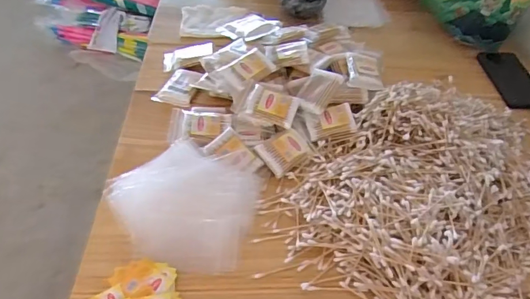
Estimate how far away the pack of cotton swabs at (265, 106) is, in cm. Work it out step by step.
Edge pixels: (234, 98), (291, 124)
Actual size ≈ 9.7 cm
Size in the image = √((291 − 234)² + (124 − 98)²) = 63 px
Focal length ≈ 430 px
Distance from the camera = focal length × actual size ÷ size in the image = 430 × 9.7 ÷ 63 = 66.2 cm
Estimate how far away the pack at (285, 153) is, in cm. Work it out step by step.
Edge pixels: (265, 164), (302, 136)
Actual size ≈ 6.6 cm
Size in the image = √((302 − 265)² + (164 − 136)²) = 46 px
Distance from the camera = focal length × actual size ÷ size in the image = 430 × 6.6 ÷ 46 = 61.7 cm
